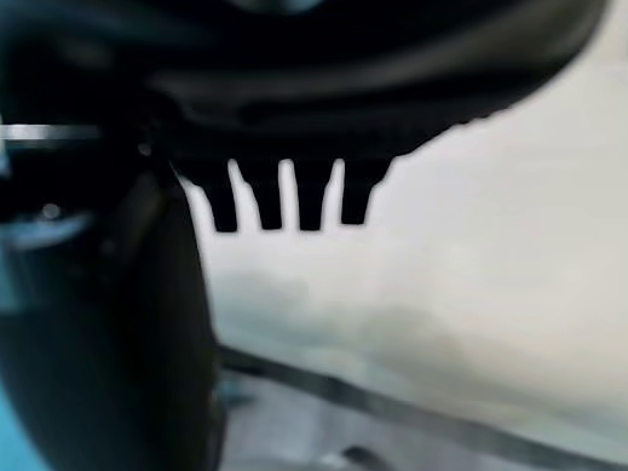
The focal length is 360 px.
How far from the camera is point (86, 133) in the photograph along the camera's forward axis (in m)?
0.050

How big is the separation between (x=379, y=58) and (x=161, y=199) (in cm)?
3.7

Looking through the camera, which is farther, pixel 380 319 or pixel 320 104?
pixel 380 319

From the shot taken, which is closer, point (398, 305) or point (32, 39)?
point (32, 39)

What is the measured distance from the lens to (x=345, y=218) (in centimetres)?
16.6

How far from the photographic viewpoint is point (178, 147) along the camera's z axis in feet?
0.203

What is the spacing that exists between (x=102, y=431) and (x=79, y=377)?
11mm

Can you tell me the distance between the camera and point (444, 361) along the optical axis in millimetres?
270

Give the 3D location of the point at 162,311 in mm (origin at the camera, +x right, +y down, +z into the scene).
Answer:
(-23, 12, 56)

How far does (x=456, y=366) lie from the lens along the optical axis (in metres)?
0.269

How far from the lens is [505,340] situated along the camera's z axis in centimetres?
24.3

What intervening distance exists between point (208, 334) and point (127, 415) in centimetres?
1.8

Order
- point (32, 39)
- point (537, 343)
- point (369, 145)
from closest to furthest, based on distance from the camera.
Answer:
point (32, 39)
point (369, 145)
point (537, 343)

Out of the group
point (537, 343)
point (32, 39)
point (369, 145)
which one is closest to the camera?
point (32, 39)

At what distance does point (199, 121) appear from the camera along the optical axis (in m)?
0.057

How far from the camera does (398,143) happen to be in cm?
7.1

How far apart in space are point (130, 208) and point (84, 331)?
17 millimetres

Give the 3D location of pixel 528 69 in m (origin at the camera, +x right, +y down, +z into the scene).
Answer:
(0.032, -0.025, 0.056)

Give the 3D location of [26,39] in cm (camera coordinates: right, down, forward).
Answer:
(-3.4, -2.3, 4.3)

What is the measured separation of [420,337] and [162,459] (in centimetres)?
23.0

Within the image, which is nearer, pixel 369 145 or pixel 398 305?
pixel 369 145

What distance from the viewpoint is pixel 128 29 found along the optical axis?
0.140 feet
